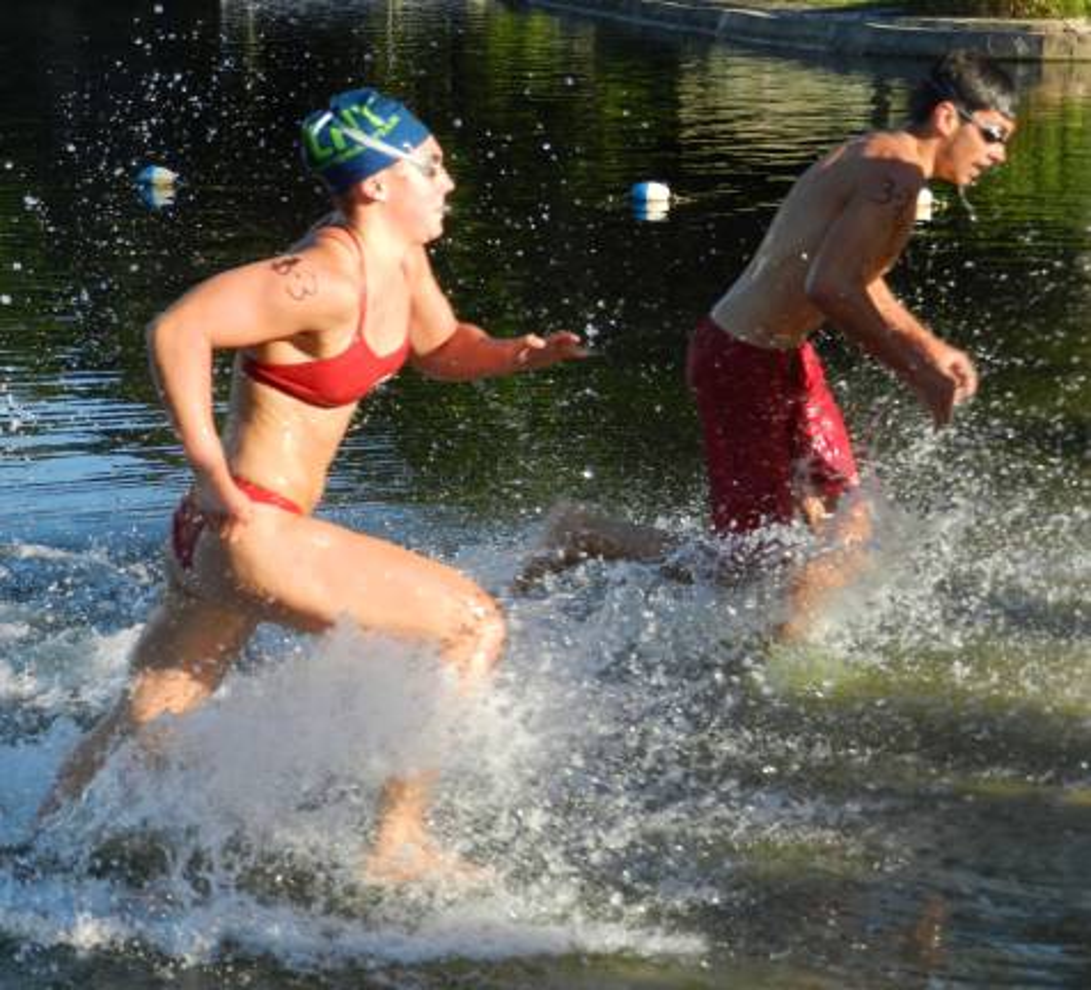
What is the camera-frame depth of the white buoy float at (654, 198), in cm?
3290.6
